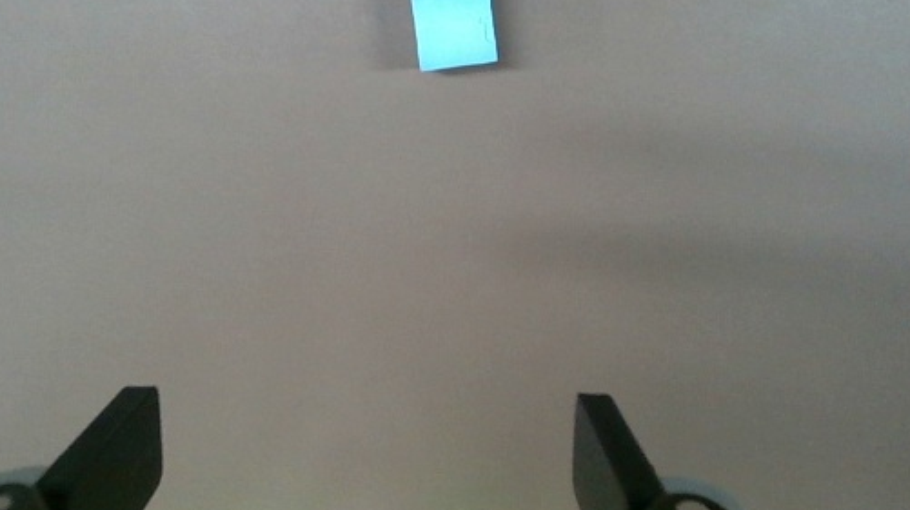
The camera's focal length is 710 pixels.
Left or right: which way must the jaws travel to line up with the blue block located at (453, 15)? Right.
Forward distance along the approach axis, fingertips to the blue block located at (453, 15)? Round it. Around 0.37 m.
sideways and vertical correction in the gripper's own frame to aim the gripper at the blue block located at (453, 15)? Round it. Right by 0.04 m, up by 0.14 m.
